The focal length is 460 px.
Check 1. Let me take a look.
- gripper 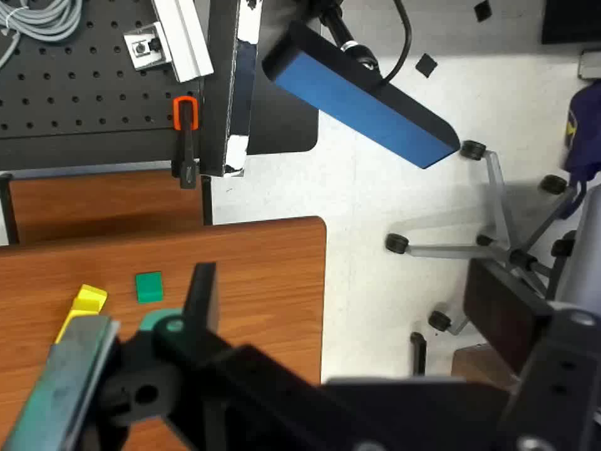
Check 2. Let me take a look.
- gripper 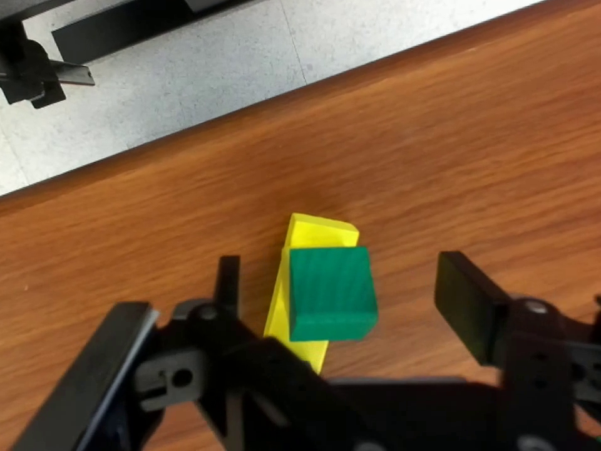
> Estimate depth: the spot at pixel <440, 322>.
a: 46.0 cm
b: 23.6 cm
b
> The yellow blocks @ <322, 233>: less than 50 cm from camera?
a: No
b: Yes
b
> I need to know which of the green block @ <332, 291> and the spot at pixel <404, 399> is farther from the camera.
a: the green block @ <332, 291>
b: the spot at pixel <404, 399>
a
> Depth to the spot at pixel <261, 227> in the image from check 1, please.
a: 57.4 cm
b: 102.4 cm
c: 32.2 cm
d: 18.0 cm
a
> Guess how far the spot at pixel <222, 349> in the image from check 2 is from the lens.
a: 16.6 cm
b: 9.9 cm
b
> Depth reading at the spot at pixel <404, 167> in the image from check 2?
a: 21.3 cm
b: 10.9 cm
a
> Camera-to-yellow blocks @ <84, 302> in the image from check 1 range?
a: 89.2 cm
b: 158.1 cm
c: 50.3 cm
c
